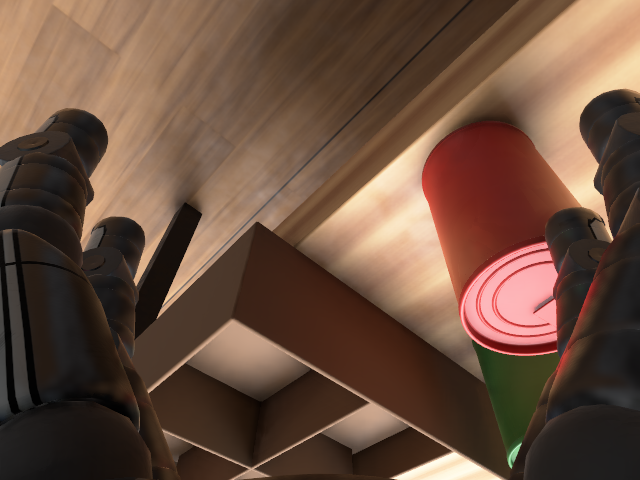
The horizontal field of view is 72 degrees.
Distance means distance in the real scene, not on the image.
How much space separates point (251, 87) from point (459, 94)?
2.658ft

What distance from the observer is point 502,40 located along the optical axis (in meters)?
0.223

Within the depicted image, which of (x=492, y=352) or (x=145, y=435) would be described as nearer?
(x=145, y=435)

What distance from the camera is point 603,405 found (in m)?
0.046

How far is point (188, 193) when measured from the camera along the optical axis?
1132 millimetres

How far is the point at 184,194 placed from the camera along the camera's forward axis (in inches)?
44.66

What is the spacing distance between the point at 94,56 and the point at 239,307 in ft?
3.091

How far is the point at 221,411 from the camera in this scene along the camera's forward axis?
348 mm

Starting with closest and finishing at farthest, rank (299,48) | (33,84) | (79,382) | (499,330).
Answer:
(79,382)
(499,330)
(299,48)
(33,84)

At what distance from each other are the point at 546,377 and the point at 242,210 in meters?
0.974

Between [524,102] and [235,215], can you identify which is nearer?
[524,102]

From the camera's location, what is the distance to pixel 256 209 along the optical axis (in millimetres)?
1155

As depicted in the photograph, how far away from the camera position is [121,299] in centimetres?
11.8

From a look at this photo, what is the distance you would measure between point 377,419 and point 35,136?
35.9 centimetres

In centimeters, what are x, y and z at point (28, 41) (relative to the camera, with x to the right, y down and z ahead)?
(-60.8, -41.4, 91.8)

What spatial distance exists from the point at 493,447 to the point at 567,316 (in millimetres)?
242

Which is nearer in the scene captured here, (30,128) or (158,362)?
(158,362)

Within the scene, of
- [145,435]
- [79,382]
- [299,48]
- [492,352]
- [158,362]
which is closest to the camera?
[79,382]

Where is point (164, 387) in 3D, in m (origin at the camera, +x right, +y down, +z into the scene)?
(-0.115, 0.109, 0.326)

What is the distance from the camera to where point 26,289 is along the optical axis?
61mm

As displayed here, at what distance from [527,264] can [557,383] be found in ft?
0.376

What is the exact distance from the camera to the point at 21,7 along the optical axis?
879 millimetres

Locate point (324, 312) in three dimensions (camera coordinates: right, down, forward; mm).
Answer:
(3, 43, 260)
